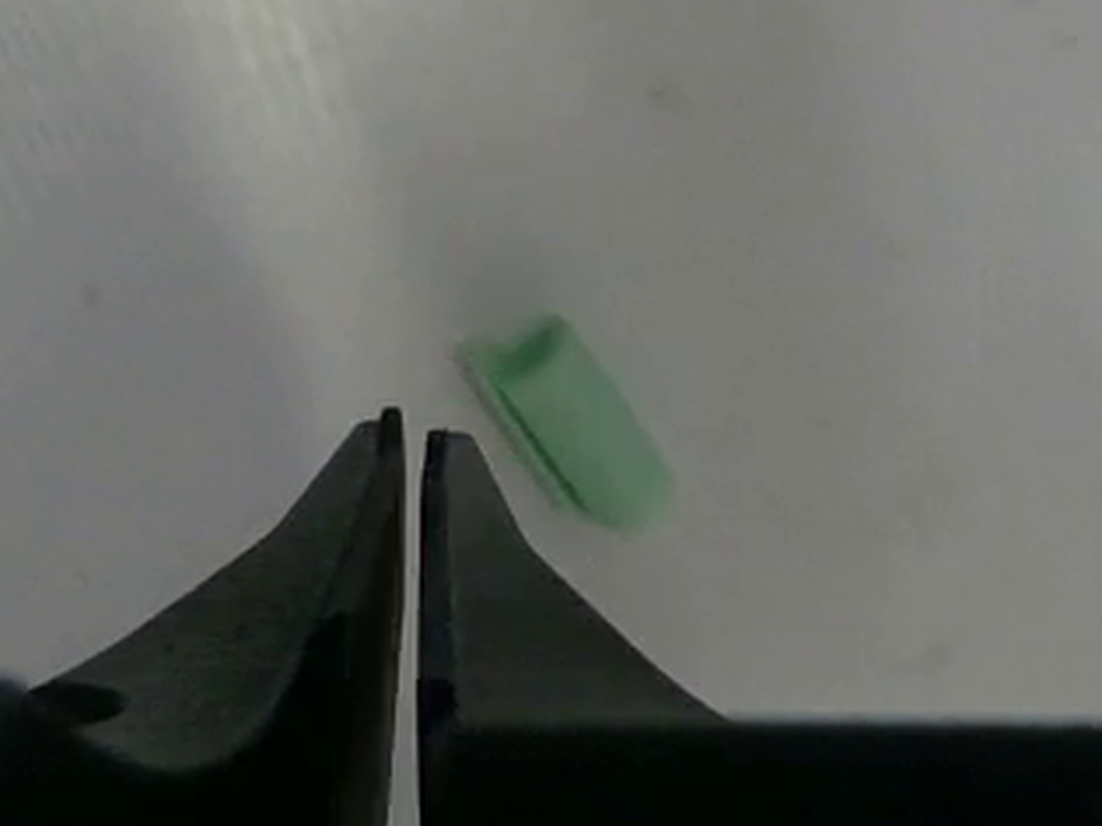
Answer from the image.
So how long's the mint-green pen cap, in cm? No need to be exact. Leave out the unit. 4
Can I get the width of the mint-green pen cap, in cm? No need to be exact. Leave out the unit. 2
